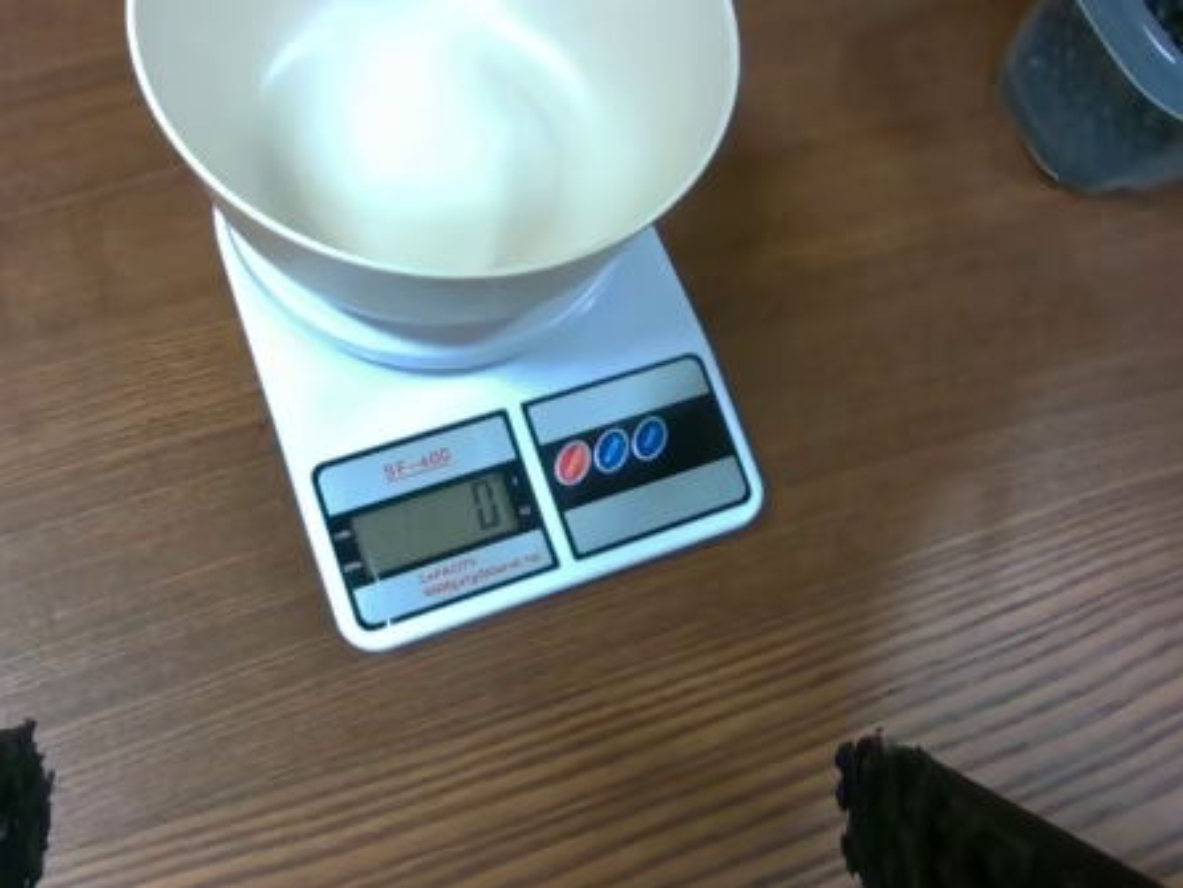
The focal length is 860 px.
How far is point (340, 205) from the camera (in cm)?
28.3
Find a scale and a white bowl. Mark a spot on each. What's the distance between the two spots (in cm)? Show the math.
Scale: at (521, 459), depth ≈ 28.6 cm
White bowl: at (438, 147), depth ≈ 29.3 cm
Offset in the image plane ≈ 11.0 cm
Depth offset = 29.3 − 28.6 = 0.7 cm
Total distance = √(offset in the image plane² + depth offset²) = √(11.0² + 0.7²) = 11.0 cm
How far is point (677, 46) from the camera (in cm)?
26.0
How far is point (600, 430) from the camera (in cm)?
29.2
